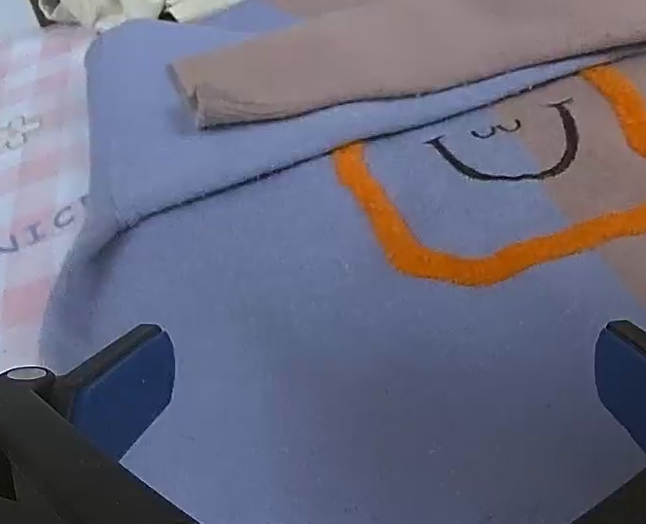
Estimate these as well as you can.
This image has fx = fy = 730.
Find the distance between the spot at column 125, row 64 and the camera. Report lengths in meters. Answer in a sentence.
The spot at column 125, row 64 sits 0.378 m from the camera.
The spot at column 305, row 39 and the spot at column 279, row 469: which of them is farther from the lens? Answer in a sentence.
Comparing the spot at column 279, row 469 and the spot at column 305, row 39, the more distant object is the spot at column 305, row 39.
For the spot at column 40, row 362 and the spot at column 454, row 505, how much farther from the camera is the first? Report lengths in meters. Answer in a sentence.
The offset in depth of the spot at column 40, row 362 relative to the spot at column 454, row 505 is 0.080 m.
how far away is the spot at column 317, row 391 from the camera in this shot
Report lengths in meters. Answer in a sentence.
The distance between the lens and the spot at column 317, row 391 is 0.232 m.
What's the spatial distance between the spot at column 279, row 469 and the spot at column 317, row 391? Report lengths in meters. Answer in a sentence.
The actual distance between the spot at column 279, row 469 and the spot at column 317, row 391 is close to 0.030 m.
